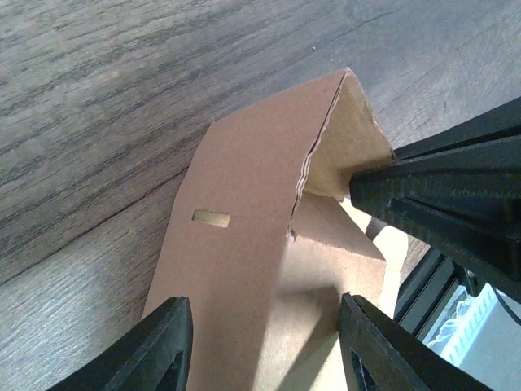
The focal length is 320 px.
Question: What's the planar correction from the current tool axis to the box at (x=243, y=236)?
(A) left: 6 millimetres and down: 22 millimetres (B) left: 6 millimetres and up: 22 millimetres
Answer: B

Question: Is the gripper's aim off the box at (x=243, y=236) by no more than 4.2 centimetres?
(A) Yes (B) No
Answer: A

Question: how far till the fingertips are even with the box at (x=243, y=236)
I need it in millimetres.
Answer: 8 millimetres

